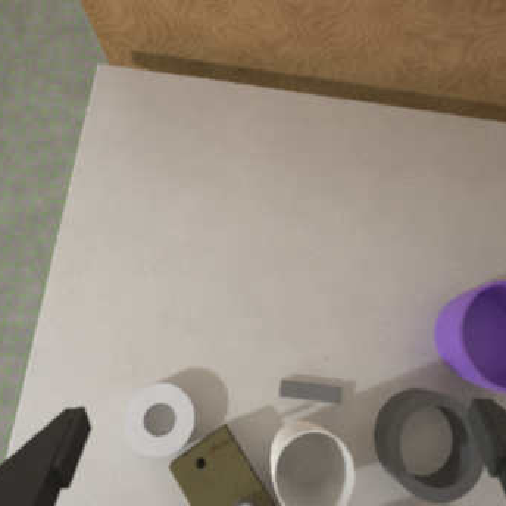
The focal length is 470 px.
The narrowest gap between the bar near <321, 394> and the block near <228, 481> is 6.2 centimetres.
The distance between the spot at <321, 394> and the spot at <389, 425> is 7.6 centimetres.
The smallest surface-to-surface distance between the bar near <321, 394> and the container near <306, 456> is 2.2 centimetres.
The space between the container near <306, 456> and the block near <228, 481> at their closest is 1.6 centimetres.
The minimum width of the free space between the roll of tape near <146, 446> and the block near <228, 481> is 0.7 centimetres.
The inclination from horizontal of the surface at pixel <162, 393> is 0 deg.
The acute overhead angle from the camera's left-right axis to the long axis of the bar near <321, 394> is 8 deg.
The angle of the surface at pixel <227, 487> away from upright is 90 deg.
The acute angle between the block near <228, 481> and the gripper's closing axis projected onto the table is 57 deg.
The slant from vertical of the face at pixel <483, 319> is 90 deg.
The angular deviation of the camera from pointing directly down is 11 deg.
